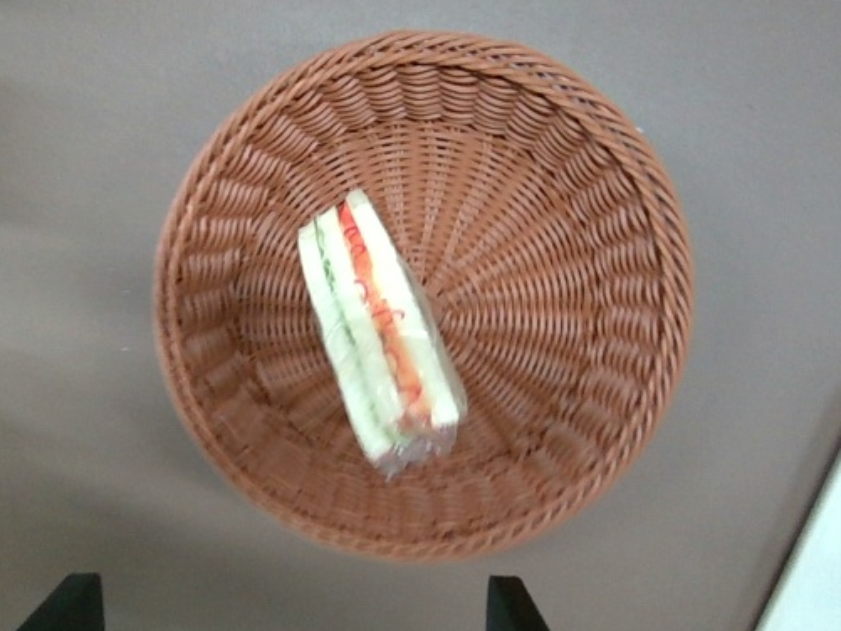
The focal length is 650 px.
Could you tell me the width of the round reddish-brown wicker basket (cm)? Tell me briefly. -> Side to side, the width of the round reddish-brown wicker basket is about 28.9 cm.
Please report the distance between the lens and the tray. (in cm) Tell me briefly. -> The tray is at a depth of 44.5 cm.
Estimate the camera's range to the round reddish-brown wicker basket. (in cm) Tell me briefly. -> The estimated depth of the round reddish-brown wicker basket from the camera is 37.4 cm.
